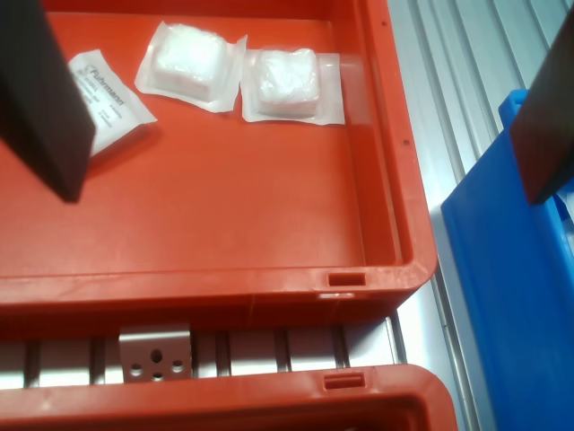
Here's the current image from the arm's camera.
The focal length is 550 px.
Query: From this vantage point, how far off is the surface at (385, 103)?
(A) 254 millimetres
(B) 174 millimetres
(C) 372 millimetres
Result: (C) 372 millimetres
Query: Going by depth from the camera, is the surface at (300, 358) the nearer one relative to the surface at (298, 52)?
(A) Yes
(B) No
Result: (A) Yes
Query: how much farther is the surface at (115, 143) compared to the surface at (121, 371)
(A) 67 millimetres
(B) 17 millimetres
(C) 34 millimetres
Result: (A) 67 millimetres
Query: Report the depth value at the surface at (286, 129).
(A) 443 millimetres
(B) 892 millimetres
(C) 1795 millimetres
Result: (A) 443 millimetres
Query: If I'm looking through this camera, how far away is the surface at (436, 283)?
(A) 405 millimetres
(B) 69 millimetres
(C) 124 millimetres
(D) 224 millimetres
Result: (A) 405 millimetres
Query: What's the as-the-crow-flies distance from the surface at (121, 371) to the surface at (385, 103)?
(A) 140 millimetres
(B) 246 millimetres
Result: (B) 246 millimetres
